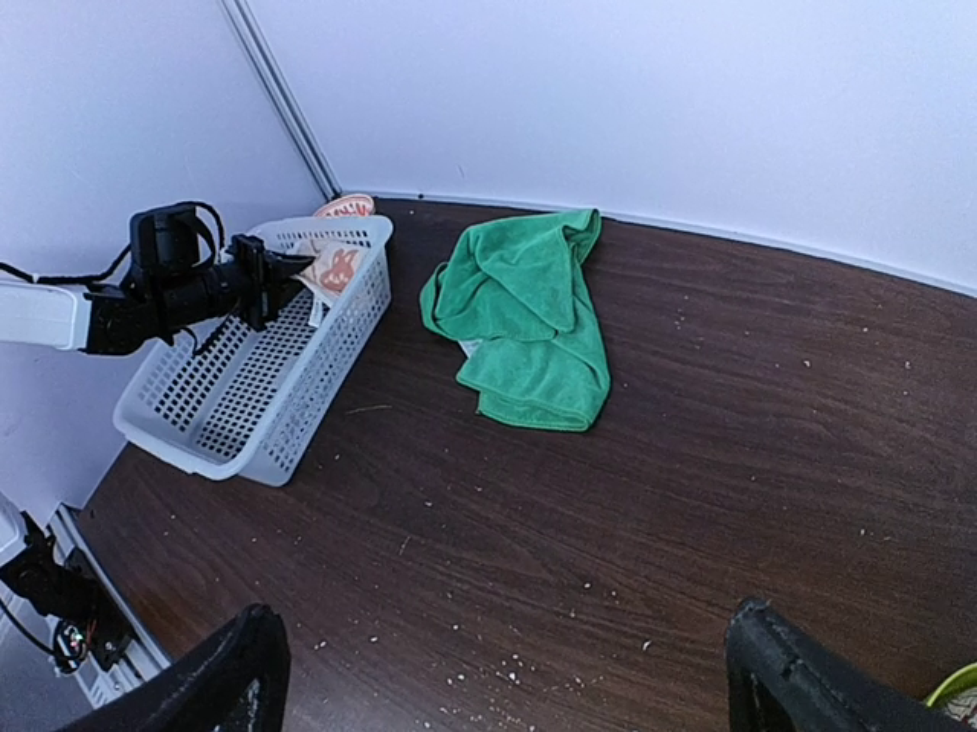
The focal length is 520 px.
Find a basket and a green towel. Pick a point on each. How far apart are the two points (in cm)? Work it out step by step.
Basket: at (235, 410), depth ≈ 57.8 cm
Green towel: at (510, 290), depth ≈ 54.1 cm
Gap in the image plane ≈ 36.0 cm
Depth gap = 57.8 - 54.1 = 3.7 cm
Distance = sqrt(gap in the image plane^2 + depth gap^2) = sqrt(36.0^2 + 3.7^2) = 36.2 cm
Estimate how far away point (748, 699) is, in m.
0.08
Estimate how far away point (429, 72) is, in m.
0.61
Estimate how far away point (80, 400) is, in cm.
58.2
